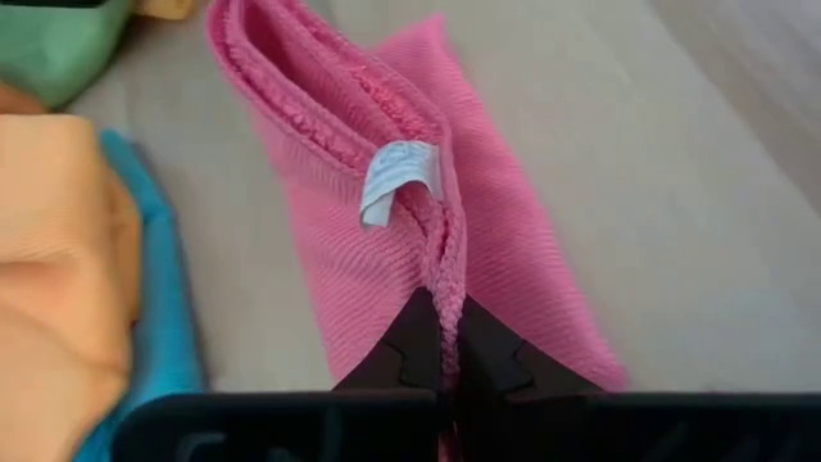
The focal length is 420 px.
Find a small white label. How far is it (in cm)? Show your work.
Location: (394, 179)
Edges: (363, 185), (440, 179)
Apparent size = √((440 − 363)² + (185 − 179)²) = 77 px
Physical size ≈ 2.0 cm
Depth = focal length × physical size / apparent size = 420 × 2.0 / 77 = 10.9 cm
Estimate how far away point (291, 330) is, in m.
0.164
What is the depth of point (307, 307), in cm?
16.5
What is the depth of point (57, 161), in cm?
18.8
